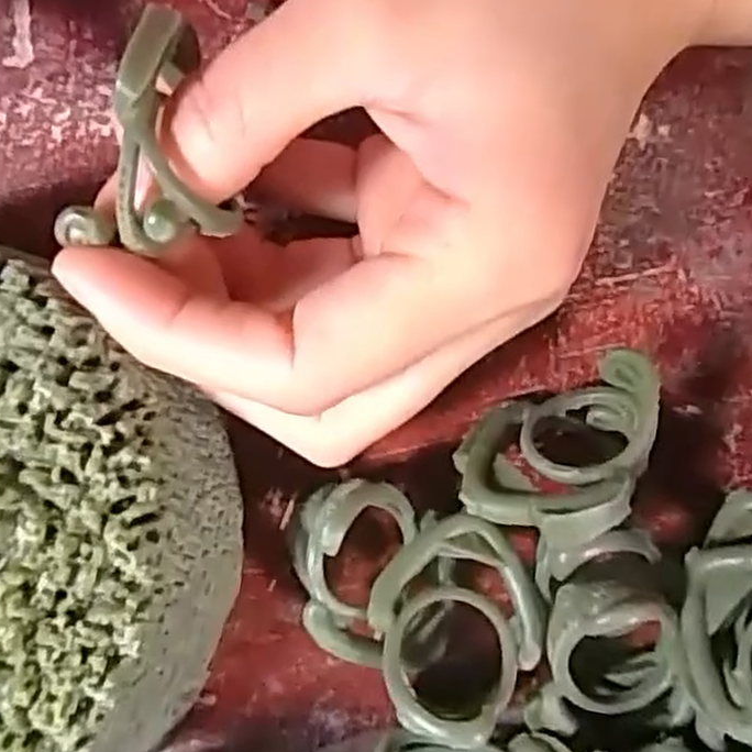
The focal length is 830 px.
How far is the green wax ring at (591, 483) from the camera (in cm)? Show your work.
Edge pixels: (455, 453), (650, 452)
Actual size: about 3.6 cm
Size in the image = sqrt((650 - 455)^2 + (453 - 452)^2) = 195 px
Depth = focal length * actual size / size in the image = 830 * 3.6 / 195 = 15.3 cm
